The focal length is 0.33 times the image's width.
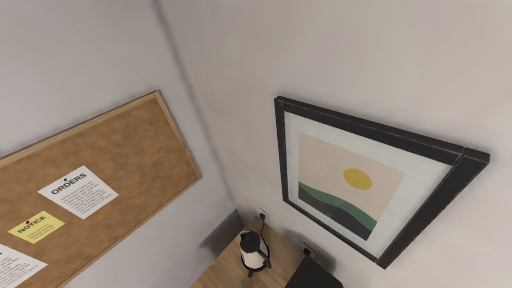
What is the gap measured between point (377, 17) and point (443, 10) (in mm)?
78

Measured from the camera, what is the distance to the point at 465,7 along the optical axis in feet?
0.768

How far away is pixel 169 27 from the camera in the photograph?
0.746 meters

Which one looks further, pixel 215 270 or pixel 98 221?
pixel 215 270

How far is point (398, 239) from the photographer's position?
1.633 feet

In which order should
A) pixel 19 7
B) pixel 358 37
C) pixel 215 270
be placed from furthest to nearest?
pixel 215 270
pixel 19 7
pixel 358 37

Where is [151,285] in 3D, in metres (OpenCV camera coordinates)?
(-0.702, 0.950, 1.257)

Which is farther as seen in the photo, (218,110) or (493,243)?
(218,110)

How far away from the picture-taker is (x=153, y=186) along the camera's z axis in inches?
38.43

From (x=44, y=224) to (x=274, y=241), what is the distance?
1.102 meters

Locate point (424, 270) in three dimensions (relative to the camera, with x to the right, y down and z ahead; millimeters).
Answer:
(479, 359, 531)

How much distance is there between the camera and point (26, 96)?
56.9 cm

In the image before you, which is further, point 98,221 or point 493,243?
point 98,221

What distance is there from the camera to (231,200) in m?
1.568

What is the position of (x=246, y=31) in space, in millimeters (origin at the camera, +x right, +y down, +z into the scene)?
(-25, -296, 492)

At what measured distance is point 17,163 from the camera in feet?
1.957

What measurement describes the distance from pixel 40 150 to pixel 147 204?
1.621 ft

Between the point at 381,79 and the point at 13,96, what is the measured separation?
3.170 ft

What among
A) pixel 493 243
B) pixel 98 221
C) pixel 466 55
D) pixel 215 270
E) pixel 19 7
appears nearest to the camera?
pixel 466 55

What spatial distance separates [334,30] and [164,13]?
0.679 metres

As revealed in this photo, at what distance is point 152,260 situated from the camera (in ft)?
3.874

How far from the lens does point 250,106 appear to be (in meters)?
0.667

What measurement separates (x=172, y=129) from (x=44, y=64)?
0.462m
